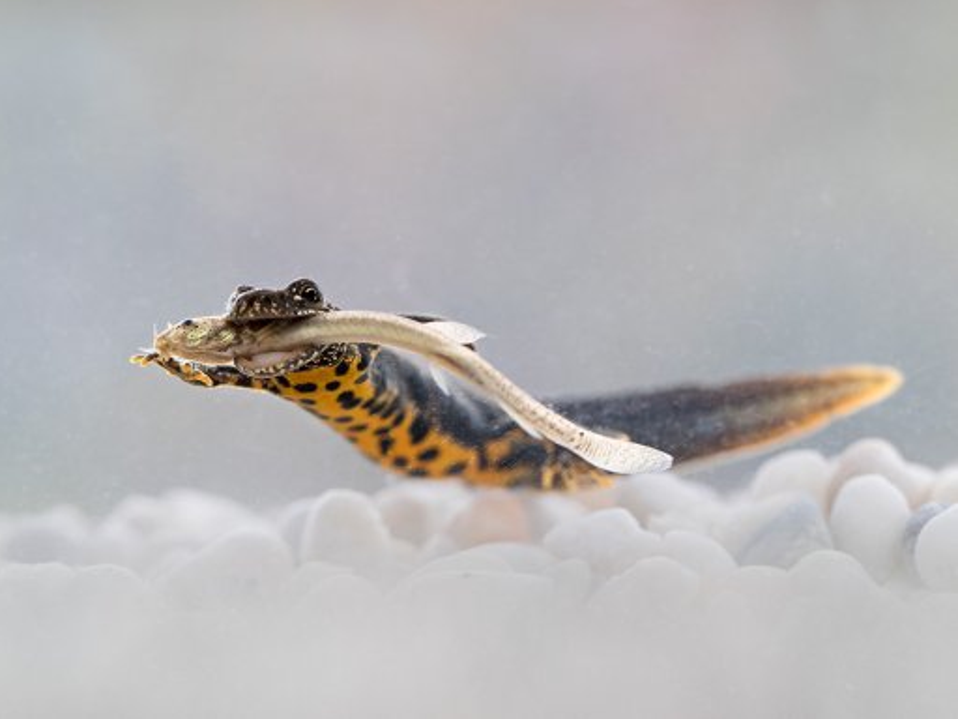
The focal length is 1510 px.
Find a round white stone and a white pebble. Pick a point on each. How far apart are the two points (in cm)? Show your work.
Round white stone: at (870, 523), depth ≈ 17.6 cm
White pebble: at (232, 570), depth ≈ 17.4 cm
Offset across the image ≈ 7.4 cm
Depth offset = 17.6 − 17.4 = 0.2 cm
Distance = √(offset across the image² + depth offset²) = √(7.4² + 0.2²) = 7.4 cm
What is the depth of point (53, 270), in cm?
20.9
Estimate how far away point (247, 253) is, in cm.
21.1
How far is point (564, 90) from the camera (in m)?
0.229
